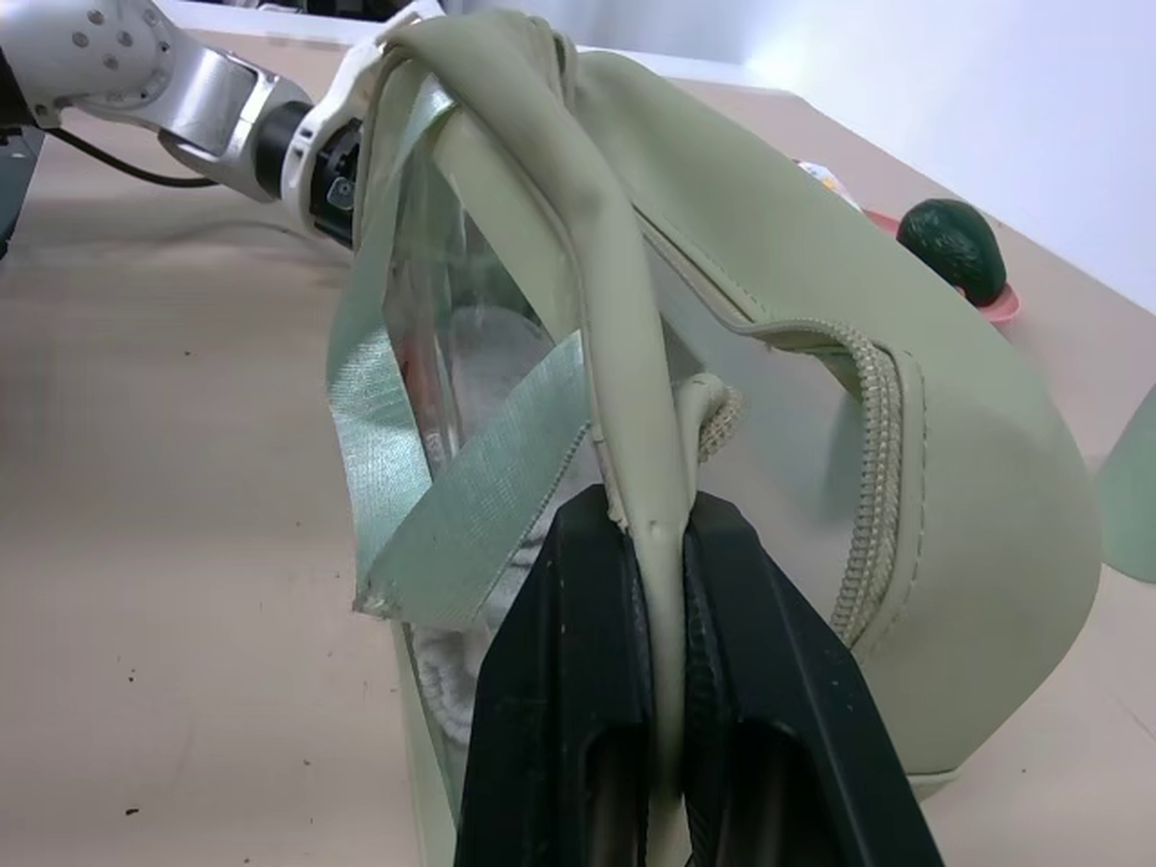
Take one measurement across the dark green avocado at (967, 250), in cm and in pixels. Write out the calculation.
Real size ≈ 8.4 cm
Endpoints: (915, 207), (1005, 282)
Size in pixels = sqrt((1005 - 915)^2 + (282 - 207)^2) = 117 px
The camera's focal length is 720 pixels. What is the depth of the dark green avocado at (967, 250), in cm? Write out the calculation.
Depth = focal length * real size / size in pixels = 720 * 8.4 / 117 = 51.7 cm
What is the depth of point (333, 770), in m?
0.19
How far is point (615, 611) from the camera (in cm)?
6.6
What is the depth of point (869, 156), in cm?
76.8
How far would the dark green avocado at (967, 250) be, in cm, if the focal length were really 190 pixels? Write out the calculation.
Depth = focal length * real size / size in pixels = 190 * 8.4 / 117 = 13.6 cm
